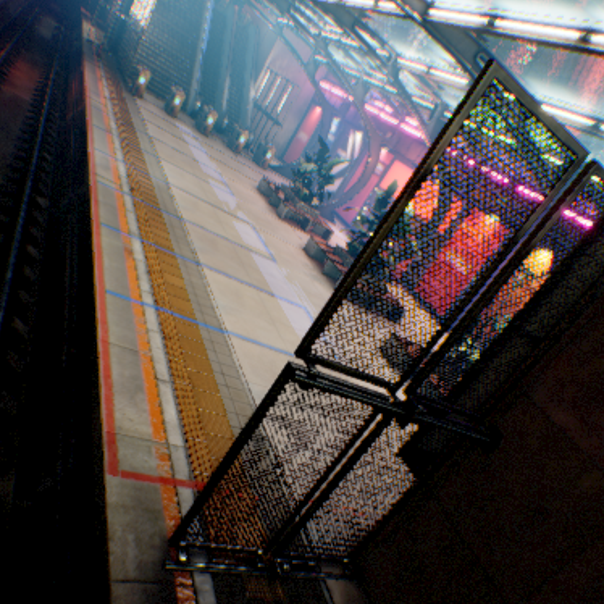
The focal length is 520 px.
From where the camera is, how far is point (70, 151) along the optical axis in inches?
721

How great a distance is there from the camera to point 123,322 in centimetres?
832

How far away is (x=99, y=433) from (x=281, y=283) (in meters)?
9.42

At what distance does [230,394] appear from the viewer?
26.8 ft

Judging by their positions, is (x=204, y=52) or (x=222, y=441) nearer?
(x=222, y=441)

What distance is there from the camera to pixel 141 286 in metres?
9.79

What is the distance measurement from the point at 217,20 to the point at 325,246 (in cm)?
2882

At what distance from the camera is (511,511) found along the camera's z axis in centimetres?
483

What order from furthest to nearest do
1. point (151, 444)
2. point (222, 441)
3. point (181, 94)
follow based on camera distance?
point (181, 94)
point (222, 441)
point (151, 444)

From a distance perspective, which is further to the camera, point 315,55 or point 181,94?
point 315,55

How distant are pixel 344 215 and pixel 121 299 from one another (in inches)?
953

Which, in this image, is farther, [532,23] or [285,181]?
[285,181]

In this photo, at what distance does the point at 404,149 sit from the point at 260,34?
19486mm

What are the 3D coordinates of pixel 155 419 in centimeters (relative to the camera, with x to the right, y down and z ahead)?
(-194, 156, 660)

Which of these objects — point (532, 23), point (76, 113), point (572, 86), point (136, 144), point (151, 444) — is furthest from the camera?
point (572, 86)

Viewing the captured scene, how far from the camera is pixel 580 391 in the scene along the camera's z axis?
4795 millimetres

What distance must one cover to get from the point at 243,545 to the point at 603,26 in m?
31.7

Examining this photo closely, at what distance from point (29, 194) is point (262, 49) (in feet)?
106

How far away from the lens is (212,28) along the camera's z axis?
133 feet

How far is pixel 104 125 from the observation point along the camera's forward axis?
64.3 feet

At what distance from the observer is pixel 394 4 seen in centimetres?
1182

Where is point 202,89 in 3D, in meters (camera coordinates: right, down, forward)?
(-6.82, -13.94, 37.45)

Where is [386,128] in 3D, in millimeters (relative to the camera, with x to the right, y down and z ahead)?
(4748, -9615, 31807)
